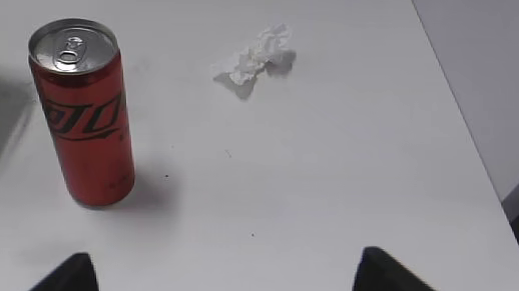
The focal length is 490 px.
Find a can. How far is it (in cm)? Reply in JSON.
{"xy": [75, 54], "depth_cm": 29.6}
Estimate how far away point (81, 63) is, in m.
0.29
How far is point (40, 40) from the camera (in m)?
0.30
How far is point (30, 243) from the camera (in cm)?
36.8
